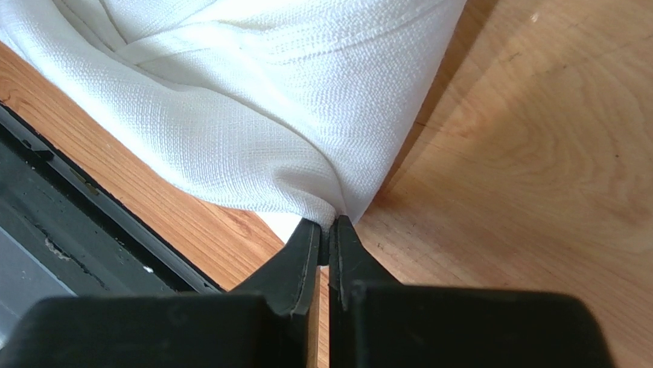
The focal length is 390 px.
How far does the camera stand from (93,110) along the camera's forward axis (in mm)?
151

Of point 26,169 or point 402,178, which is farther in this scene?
point 26,169

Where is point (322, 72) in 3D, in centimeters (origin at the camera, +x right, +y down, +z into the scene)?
(-0.1, -3.3, 11.5)

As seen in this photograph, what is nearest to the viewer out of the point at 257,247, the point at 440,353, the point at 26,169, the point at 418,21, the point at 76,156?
the point at 440,353

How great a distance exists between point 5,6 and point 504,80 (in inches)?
7.56

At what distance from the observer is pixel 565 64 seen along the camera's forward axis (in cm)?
9.8

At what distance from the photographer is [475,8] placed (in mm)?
101

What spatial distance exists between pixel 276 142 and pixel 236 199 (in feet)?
0.082

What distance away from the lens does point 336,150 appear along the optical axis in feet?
0.428

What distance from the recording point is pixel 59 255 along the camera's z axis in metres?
0.308

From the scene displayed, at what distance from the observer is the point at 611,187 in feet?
0.350

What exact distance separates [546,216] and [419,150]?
0.043 meters

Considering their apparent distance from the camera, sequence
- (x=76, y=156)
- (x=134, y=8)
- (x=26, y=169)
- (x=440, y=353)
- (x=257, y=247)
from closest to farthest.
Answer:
(x=440, y=353), (x=134, y=8), (x=257, y=247), (x=76, y=156), (x=26, y=169)

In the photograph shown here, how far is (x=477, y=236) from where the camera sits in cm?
13.3

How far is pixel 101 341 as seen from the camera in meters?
0.032

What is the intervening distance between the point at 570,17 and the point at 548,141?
0.107 ft

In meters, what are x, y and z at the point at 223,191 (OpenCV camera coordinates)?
(-0.037, 0.003, 0.138)

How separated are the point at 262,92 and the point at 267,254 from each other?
87 millimetres

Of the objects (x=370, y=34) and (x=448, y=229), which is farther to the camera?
(x=448, y=229)

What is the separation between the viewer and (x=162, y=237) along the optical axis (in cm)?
24.8

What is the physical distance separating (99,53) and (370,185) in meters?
0.121

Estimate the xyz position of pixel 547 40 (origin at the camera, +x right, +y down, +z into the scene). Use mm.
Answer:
(56, -36, 97)
